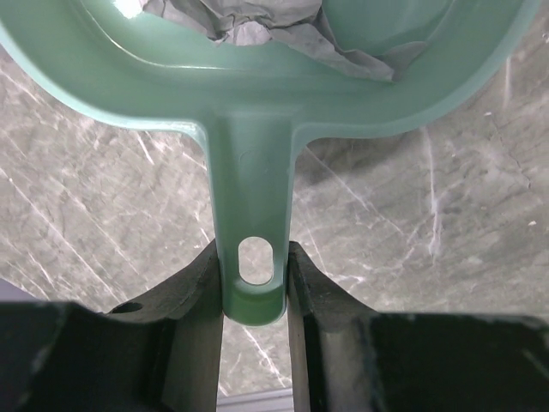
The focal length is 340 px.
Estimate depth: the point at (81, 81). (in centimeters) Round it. Looks like 10cm.
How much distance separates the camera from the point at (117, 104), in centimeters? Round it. That's 10cm.
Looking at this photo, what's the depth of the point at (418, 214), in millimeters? Roughly 171mm.
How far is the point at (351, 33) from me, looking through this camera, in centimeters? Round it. Around 11cm.
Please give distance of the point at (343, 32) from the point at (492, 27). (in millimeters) Somewhere around 43mm.
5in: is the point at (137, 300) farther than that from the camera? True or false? False.
